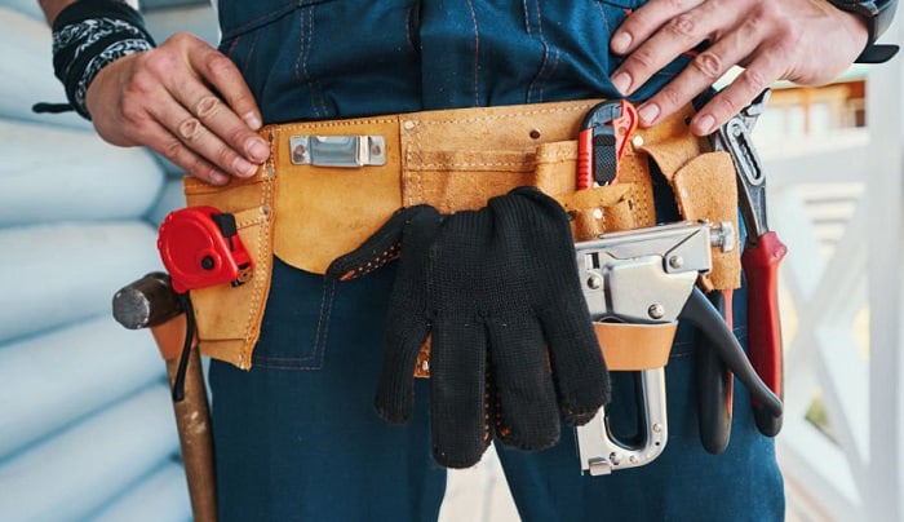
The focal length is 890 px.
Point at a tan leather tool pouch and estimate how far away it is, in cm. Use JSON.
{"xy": [246, 299], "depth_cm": 67.2}
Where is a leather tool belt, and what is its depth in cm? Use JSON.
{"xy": [444, 177], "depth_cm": 62.7}
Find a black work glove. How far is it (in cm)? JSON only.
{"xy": [486, 324], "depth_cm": 56.2}
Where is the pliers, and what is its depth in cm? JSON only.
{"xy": [757, 257], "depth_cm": 66.3}
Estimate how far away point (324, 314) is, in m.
0.656
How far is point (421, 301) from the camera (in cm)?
56.5
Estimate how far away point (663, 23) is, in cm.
63.2
